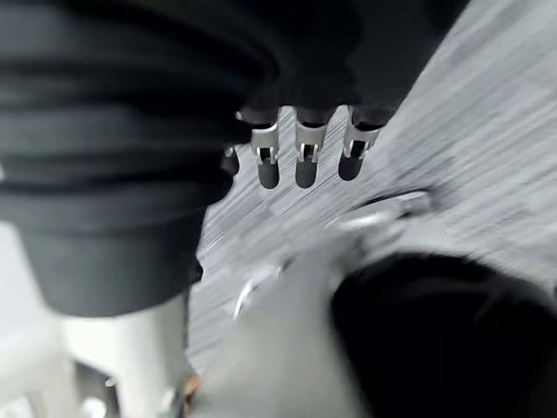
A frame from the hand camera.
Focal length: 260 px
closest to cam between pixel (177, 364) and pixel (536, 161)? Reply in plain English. Looks like pixel (177, 364).
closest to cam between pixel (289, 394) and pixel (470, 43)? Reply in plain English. Looks like pixel (289, 394).
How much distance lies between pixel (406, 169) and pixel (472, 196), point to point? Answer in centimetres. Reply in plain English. Close to 13.7 centimetres.
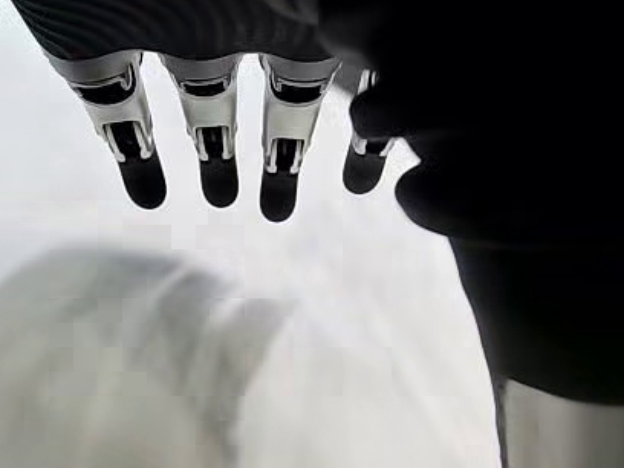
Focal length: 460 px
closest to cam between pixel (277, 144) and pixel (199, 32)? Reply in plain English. Looks like pixel (199, 32).
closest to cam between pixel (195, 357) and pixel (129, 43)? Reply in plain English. Looks like pixel (129, 43).
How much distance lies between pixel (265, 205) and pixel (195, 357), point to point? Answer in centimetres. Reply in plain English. Close to 8.8 centimetres.
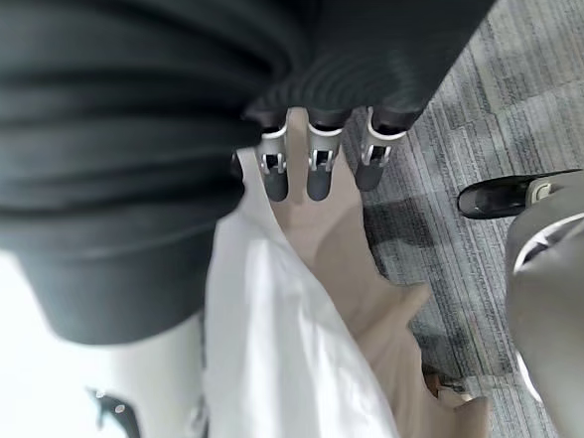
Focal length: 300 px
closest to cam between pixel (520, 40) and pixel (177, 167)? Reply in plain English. Looks like pixel (177, 167).
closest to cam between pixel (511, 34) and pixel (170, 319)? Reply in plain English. Looks like pixel (170, 319).
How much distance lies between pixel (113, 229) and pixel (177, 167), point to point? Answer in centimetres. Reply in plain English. Close to 1.5 centimetres.
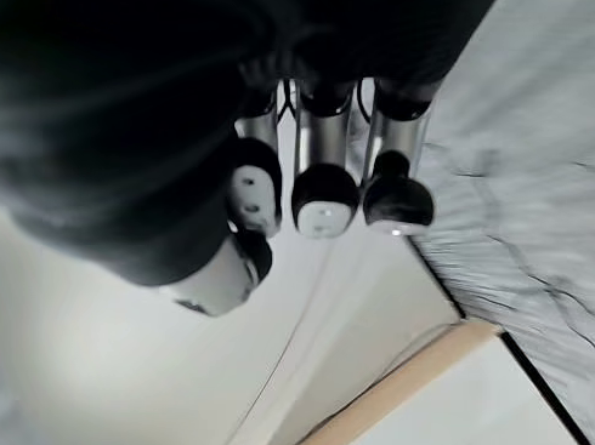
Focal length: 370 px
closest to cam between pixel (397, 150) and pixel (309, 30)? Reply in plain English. Looks like pixel (309, 30).
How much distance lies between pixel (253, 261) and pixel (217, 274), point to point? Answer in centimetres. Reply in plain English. Close to 3.1 centimetres.
